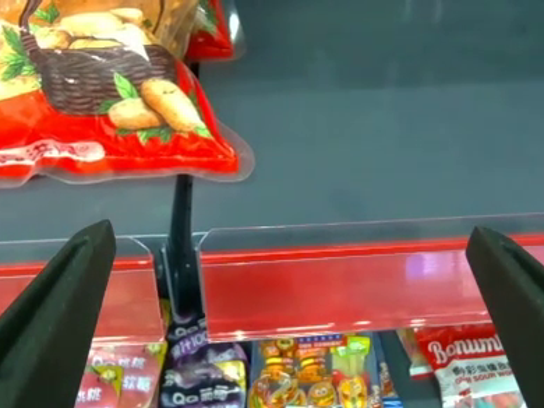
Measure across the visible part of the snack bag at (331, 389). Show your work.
Actual span ≈ 15.7 cm
Endpoints: (251, 385), (379, 392)
Apparent span = √((379 - 251)² + (392 - 385)²) = 128 px
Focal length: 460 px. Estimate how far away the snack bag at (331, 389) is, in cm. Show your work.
Depth = focal length · actual span / apparent span = 460 · 15.7 / 128 = 56.4 cm
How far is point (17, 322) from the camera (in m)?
0.09
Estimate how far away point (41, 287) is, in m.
0.10
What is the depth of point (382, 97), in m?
0.27
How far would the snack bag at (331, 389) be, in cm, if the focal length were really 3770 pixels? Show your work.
Depth = focal length · actual span / apparent span = 3770 · 15.7 / 128 = 462.4 cm
